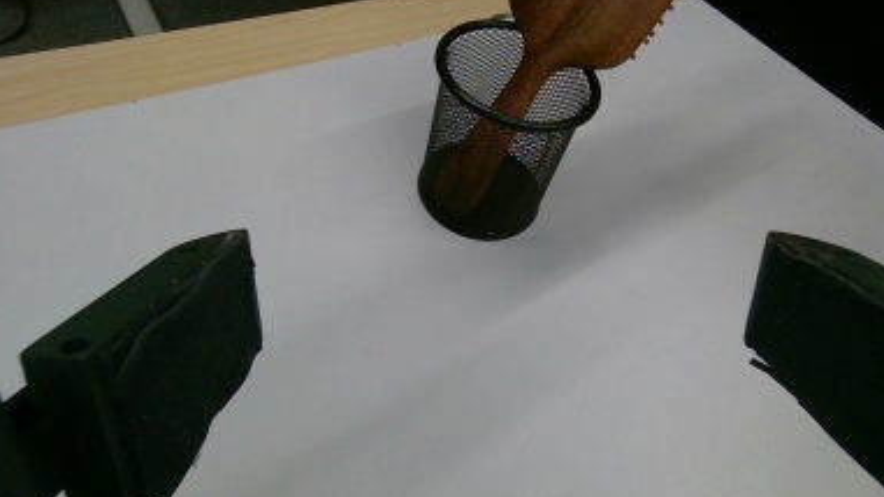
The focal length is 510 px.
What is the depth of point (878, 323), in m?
0.067
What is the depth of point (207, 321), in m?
0.073
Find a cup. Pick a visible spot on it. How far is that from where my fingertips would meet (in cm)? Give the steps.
Where the fingertips would meet: at (515, 257), depth ≈ 11.2 cm
Cup: at (479, 49), depth ≈ 28.9 cm
Ahead = object depth - fingertip depth = 28.9 - 11.2 = 17.7 cm
Right of the fingertips ≈ -0.5 cm
Down from the fingertips ≈ -11.6 cm
Total distance = √(ahead² + right² + down²) = √(17.7² + (-0.5)² + (-11.6)²) = 21.2 cm
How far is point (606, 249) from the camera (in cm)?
33.6
